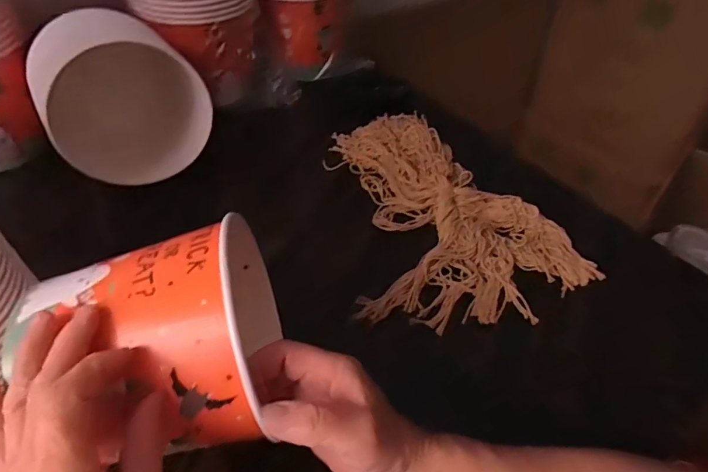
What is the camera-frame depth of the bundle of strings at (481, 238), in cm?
56.2
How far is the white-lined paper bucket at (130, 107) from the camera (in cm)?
54.5
